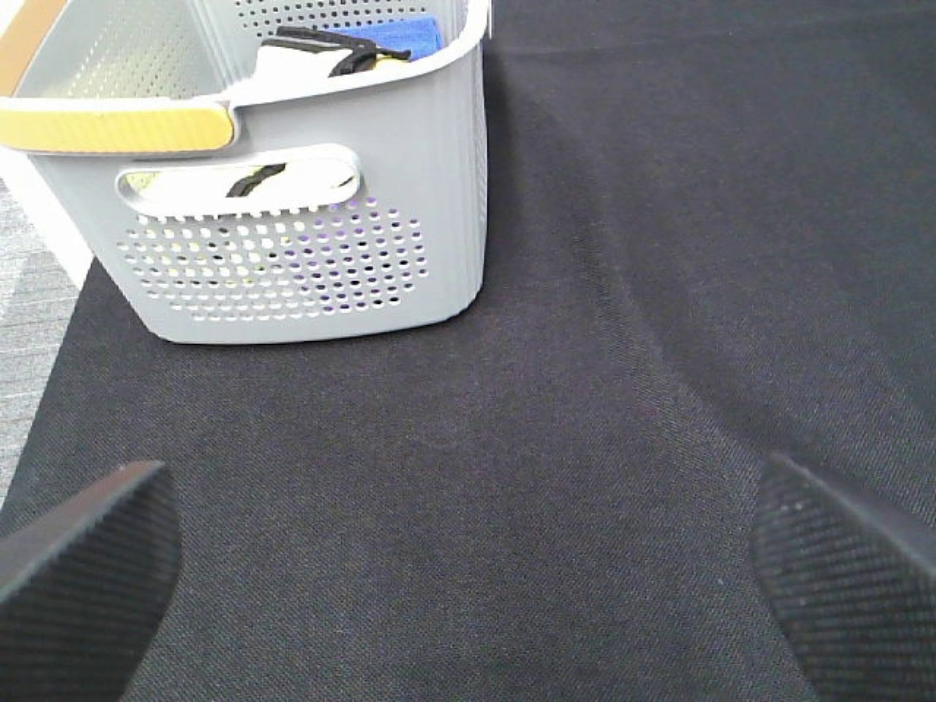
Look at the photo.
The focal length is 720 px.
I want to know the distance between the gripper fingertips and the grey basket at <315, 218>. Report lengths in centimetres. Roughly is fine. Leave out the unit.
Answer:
28
